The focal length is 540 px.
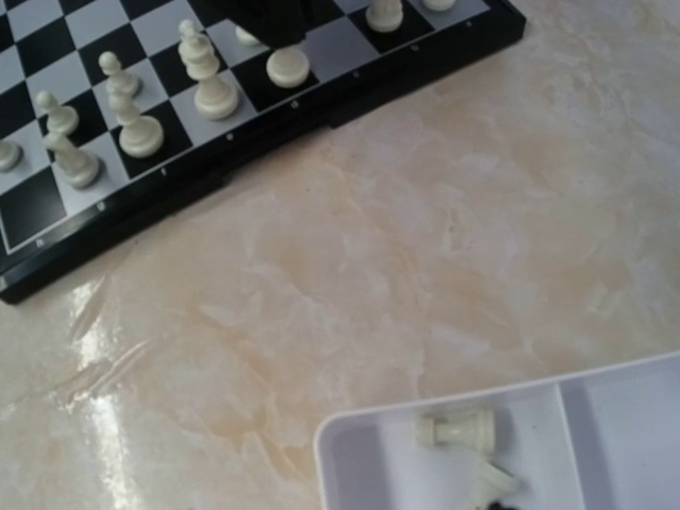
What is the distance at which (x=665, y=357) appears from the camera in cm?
18.1

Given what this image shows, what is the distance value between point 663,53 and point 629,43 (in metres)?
0.020

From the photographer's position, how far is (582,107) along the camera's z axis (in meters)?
0.244

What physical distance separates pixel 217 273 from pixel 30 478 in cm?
11.7

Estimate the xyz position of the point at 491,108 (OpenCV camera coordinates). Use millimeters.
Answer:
(74, -69, 247)

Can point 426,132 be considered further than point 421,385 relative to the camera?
Yes

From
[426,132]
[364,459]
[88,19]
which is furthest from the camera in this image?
[88,19]

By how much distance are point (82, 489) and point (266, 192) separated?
0.146 m

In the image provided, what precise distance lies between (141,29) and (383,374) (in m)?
0.208

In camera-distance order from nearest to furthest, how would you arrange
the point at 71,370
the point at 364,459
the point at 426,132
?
the point at 364,459, the point at 71,370, the point at 426,132

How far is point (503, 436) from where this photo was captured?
0.191m

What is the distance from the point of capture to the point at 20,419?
20.6 centimetres

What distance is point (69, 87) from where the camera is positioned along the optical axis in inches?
9.79

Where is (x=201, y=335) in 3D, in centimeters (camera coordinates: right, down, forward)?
(-5.4, 3.2, 21.5)

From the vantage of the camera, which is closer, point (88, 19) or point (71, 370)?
point (71, 370)

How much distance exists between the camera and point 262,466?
7.67 inches

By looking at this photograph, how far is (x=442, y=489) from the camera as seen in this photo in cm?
18.6

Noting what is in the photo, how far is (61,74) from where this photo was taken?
252 millimetres

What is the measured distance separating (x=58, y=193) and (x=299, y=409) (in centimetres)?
14.2

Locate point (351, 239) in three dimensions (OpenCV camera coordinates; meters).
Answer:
(0.007, -0.007, 0.226)

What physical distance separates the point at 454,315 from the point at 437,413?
0.043m

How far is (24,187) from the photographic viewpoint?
9.02 inches
